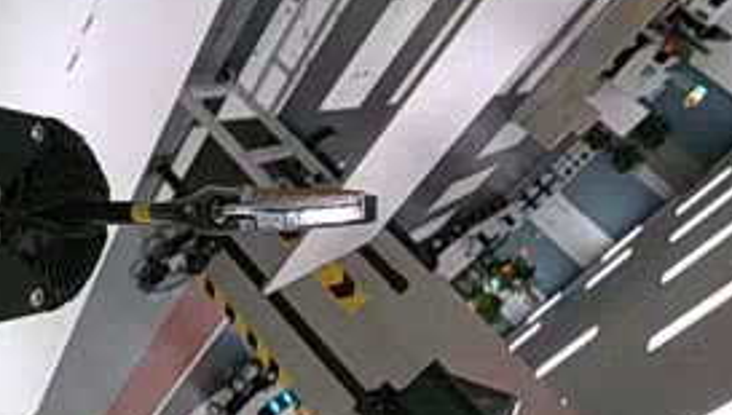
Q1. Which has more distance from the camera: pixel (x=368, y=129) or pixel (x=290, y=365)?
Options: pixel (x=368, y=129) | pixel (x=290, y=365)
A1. pixel (x=368, y=129)

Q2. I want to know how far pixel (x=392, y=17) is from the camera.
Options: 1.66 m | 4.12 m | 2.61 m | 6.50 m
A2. 2.61 m

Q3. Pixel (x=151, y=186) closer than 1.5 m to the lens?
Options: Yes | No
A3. No

